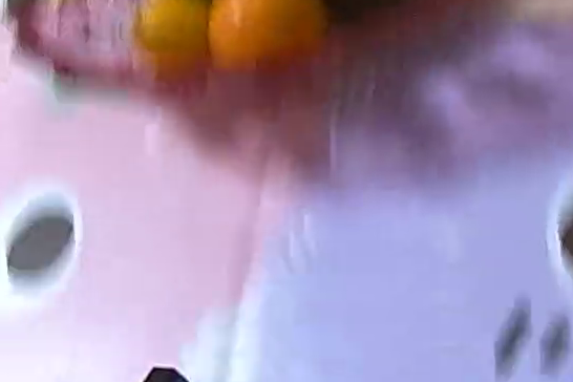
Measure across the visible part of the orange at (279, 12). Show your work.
Actual span: about 4.5 cm
Edges: (208, 33), (322, 0)
Span in pixels = sqrt((322 - 208)^2 + (33 - 0)^2) = 119 px
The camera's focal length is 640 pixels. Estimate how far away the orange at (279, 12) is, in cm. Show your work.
Distance from the camera = focal length * actual span / span in pixels = 640 * 4.5 / 119 = 24.2 cm
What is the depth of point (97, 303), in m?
0.243
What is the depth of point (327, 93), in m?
0.277
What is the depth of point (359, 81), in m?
0.277
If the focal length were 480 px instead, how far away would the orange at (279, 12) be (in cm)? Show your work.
Distance from the camera = focal length * actual span / span in pixels = 480 * 4.5 / 119 = 18.2 cm
